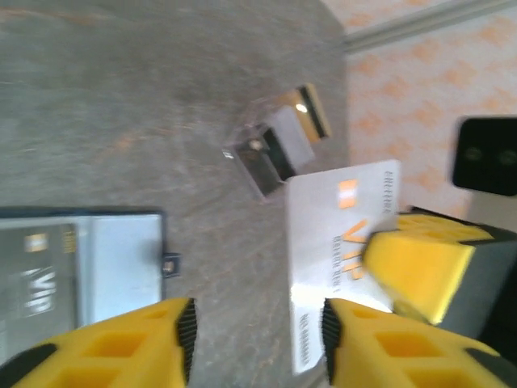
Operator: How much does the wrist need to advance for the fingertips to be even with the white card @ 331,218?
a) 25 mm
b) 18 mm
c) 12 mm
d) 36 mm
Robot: d
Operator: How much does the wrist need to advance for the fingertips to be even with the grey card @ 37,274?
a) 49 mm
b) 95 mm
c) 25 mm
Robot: b
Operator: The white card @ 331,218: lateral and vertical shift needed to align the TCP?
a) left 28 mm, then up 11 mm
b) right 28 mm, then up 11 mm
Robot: b
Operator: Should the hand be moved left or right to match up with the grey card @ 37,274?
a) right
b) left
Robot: b
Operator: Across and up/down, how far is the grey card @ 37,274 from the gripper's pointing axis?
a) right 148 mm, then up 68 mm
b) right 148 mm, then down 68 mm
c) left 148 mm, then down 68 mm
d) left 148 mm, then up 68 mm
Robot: c
